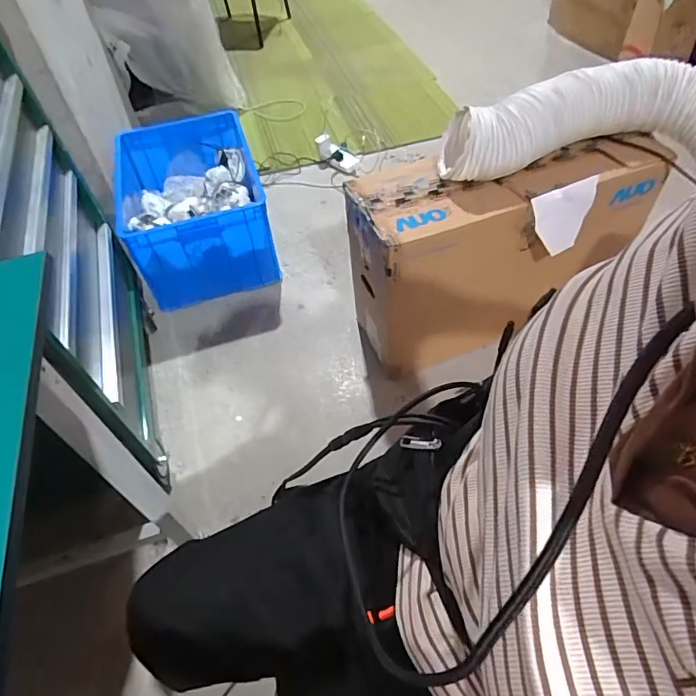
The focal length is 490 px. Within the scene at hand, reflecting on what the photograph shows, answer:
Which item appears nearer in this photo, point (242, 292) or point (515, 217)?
point (515, 217)

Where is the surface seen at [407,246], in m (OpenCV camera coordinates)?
(0.118, -0.202, 0.986)

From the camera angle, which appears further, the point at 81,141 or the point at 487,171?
the point at 81,141

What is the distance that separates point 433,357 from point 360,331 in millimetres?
245

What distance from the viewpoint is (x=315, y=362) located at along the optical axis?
54.33 inches

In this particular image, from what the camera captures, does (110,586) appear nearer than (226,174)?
Yes

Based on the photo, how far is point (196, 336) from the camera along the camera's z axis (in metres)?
1.48

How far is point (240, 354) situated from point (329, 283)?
396 millimetres

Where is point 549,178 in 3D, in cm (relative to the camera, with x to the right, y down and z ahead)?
(44.6, -37.5, 109.1)

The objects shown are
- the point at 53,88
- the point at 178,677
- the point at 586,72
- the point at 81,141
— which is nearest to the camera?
the point at 178,677

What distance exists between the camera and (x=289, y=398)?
4.285ft

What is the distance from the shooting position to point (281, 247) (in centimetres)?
168.1

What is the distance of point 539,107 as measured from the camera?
1.00 meters

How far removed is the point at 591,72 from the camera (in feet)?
3.41

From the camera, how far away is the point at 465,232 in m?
1.03

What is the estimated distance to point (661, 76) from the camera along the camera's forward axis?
1.04m

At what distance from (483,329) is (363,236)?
0.44 m

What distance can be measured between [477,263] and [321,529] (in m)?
0.79

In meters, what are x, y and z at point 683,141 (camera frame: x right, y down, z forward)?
(0.726, -0.447, 1.068)

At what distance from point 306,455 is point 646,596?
1051 mm

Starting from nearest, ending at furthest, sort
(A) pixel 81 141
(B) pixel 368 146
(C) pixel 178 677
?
(C) pixel 178 677 < (A) pixel 81 141 < (B) pixel 368 146

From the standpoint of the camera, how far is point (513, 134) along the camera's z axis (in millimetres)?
997

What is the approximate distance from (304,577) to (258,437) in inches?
29.16
